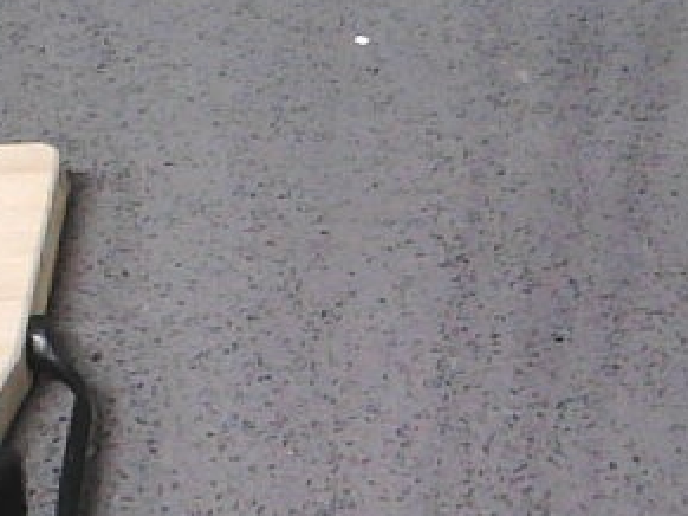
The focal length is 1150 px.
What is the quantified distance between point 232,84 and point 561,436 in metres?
0.21

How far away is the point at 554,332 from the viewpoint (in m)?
0.37

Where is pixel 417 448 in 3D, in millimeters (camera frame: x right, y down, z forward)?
(22, 56, 341)

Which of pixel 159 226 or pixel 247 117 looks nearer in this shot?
pixel 159 226

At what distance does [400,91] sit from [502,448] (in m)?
0.18

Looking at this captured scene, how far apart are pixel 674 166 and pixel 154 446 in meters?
0.21

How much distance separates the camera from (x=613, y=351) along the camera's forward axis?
36.3 cm

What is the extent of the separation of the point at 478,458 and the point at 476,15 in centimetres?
23.2

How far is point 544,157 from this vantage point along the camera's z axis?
0.43 m

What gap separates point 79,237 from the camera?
16.19 inches

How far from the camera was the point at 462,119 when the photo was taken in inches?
17.72

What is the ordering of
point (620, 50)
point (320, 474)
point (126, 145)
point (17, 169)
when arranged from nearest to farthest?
point (320, 474) < point (17, 169) < point (126, 145) < point (620, 50)

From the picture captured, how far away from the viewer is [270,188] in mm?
425

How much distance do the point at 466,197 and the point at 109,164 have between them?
5.30 inches

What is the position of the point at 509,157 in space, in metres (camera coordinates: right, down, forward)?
(0.063, -0.038, 0.433)

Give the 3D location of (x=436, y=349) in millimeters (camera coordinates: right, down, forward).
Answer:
(29, 29, 368)

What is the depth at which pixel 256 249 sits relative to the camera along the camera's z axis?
1.324ft

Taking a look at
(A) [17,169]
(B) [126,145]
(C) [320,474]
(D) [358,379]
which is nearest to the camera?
(C) [320,474]

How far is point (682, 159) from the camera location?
16.81 inches

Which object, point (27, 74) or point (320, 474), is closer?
point (320, 474)

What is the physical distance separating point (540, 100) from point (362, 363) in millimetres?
151

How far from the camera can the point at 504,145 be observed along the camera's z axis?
437 millimetres
